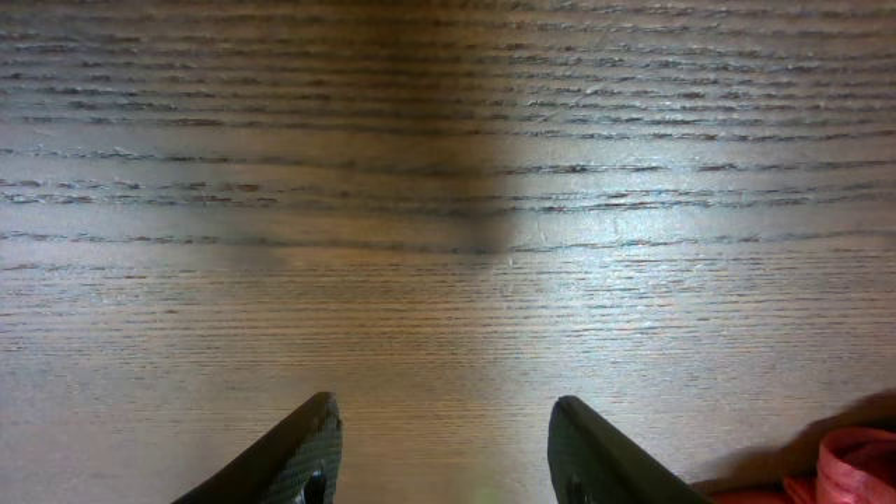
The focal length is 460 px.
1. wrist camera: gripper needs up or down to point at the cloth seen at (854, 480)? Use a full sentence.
To line up on the cloth seen at (854, 480), the camera view shows the gripper should go down.
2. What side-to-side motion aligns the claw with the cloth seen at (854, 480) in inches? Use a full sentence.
Lining my fingers up with the cloth seen at (854, 480) takes a sideways move of 5.5 inches to the right.
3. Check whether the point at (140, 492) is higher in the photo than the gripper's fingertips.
No.
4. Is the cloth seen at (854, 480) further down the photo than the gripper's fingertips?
Yes.
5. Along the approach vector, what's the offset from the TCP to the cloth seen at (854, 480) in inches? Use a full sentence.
Counting only the direction the gripper points, the cloth seen at (854, 480) is ahead of the jaw tips by 1.4 inches.
